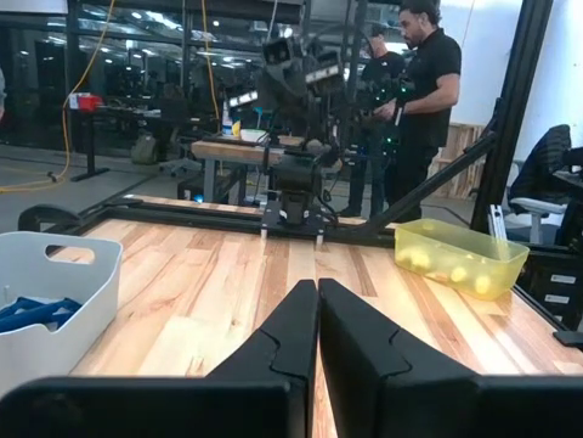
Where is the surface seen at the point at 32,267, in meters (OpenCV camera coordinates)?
(-0.299, 0.055, 0.445)

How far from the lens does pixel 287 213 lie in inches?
29.74

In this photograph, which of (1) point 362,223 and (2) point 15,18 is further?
(2) point 15,18

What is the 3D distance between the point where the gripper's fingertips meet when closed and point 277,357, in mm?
48

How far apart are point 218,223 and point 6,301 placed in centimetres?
39.8

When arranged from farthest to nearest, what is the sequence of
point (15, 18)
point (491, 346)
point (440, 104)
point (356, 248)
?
point (15, 18)
point (440, 104)
point (356, 248)
point (491, 346)

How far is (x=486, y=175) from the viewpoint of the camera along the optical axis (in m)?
0.757

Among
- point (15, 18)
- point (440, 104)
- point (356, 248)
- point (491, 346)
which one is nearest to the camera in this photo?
point (491, 346)

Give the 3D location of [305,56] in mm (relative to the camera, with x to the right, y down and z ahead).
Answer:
(21, -248, 602)

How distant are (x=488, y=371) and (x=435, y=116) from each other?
1668 mm

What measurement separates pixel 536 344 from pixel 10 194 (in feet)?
12.411

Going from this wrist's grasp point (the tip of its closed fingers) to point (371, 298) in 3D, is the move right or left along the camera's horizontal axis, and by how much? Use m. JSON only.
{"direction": "right", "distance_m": 0.104}

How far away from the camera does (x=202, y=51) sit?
3.897 metres

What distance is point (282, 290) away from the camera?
548mm

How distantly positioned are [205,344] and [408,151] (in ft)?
5.763

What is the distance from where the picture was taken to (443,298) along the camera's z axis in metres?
0.604

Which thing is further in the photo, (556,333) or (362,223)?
(362,223)

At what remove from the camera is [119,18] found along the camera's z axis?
3.841 metres

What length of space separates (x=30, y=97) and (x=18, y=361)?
4767mm

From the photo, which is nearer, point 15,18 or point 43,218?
point 43,218

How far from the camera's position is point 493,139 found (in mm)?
732

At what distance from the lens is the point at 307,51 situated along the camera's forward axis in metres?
0.607

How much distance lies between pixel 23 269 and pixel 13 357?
0.672ft

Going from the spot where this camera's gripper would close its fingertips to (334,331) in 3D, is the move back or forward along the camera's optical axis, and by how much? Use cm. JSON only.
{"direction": "back", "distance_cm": 2.6}

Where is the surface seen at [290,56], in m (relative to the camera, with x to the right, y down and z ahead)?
(-0.001, -0.246, 0.598)

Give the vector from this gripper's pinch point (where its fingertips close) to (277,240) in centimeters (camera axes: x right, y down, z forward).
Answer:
(-3.5, 2.0, 63.0)

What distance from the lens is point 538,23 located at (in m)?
0.672
